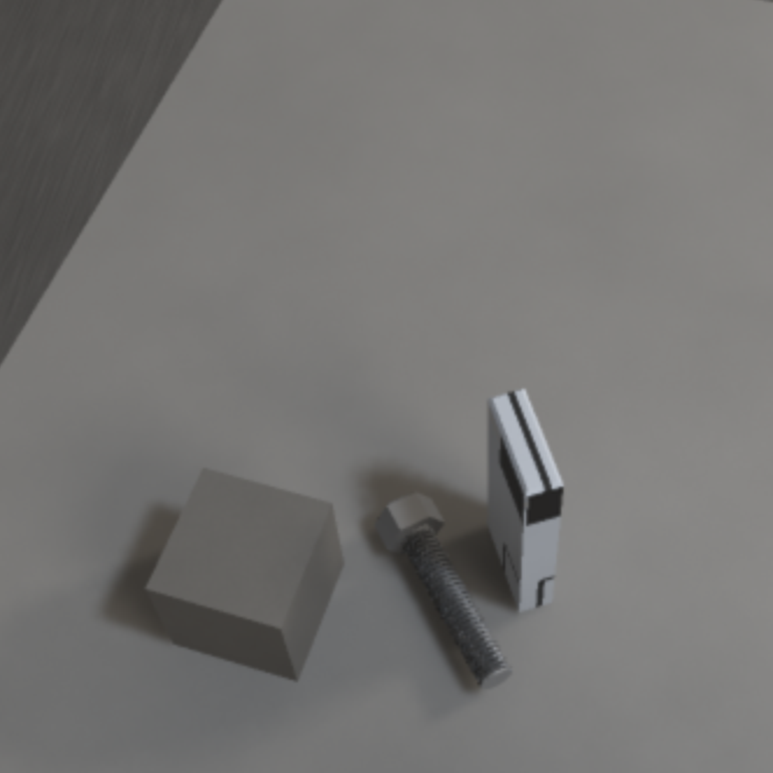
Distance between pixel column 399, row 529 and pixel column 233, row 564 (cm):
4.0
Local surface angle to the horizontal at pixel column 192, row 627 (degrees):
90
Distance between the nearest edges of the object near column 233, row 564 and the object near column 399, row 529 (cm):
0.9
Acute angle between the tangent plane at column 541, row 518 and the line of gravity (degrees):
0
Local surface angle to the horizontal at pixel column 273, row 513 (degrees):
0
